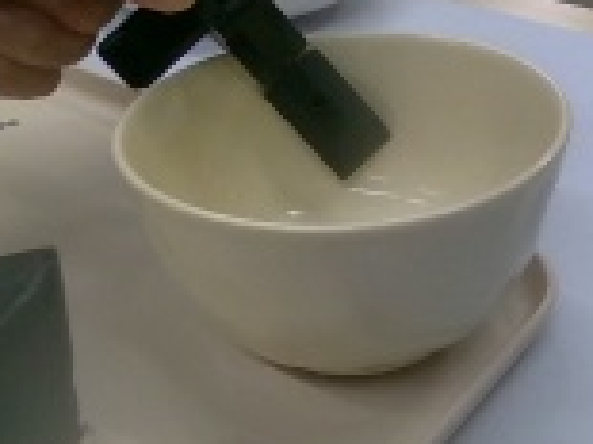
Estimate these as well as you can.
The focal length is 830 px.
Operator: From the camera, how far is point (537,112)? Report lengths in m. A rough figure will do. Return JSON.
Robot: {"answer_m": 0.24}
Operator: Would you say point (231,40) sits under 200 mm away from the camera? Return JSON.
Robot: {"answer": false}
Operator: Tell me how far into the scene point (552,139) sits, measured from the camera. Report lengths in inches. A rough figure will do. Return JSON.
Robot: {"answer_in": 9}
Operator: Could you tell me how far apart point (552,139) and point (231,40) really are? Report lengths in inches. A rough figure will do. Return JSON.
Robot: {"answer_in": 4}
